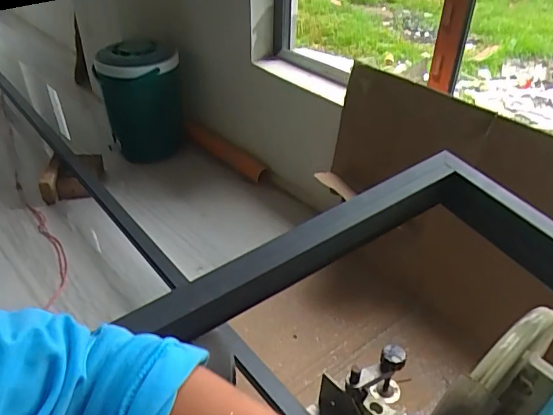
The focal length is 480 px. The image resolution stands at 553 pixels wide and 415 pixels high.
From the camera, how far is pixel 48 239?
1.318m

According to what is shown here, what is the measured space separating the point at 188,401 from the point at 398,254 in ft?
2.746

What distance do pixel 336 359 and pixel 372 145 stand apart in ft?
1.562

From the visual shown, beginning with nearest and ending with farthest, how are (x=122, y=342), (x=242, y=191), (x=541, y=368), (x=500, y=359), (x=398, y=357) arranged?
(x=122, y=342) → (x=500, y=359) → (x=541, y=368) → (x=398, y=357) → (x=242, y=191)

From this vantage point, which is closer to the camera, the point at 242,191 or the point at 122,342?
the point at 122,342

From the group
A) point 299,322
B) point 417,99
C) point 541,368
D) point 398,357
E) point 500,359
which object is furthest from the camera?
point 299,322

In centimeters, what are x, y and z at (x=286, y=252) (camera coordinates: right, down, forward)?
(1.0, 4.5, 48.1)

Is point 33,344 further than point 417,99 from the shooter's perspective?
No

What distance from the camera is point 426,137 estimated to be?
1010mm

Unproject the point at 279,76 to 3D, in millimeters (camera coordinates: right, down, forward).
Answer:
(10, -385, 1425)

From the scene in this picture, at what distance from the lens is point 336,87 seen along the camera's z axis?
129.8 cm

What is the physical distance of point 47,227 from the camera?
1.335 m

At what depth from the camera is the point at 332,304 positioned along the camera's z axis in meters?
1.094

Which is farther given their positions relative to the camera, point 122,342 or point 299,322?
point 299,322

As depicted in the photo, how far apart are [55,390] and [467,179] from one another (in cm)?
44.1

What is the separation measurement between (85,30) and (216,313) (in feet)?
6.259

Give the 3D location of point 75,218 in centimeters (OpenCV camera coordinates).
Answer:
(-58.2, 3.3, 139.7)

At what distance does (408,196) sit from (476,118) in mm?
511

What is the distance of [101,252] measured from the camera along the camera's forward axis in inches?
51.05

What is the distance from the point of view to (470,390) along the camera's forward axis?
0.437 m

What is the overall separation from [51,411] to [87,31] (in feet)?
6.688

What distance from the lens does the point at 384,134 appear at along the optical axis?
1.052m

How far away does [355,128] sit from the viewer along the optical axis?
1062 mm
